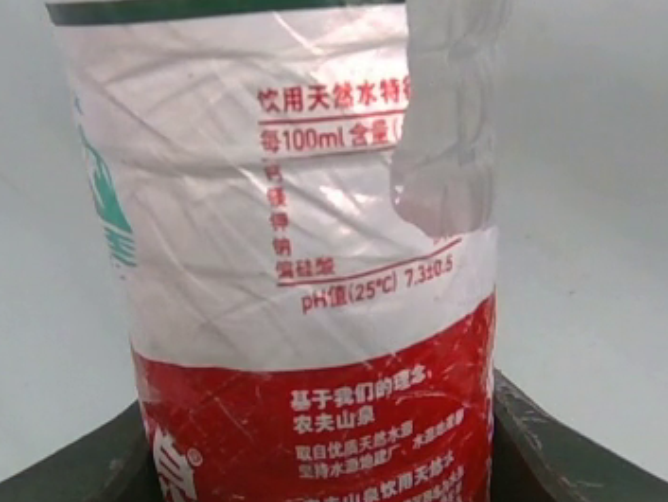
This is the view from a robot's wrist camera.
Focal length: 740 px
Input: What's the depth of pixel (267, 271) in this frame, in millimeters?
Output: Approximately 76 millimeters.
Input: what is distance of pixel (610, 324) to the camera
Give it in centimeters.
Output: Depth: 34.8 centimeters.
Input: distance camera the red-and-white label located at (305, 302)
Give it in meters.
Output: Around 0.077 meters.
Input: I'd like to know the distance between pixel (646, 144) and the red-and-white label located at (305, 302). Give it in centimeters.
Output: Approximately 33.6 centimeters.
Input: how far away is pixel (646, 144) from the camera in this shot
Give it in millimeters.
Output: 367 millimeters, roughly.
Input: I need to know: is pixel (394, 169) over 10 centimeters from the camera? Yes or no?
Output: No.
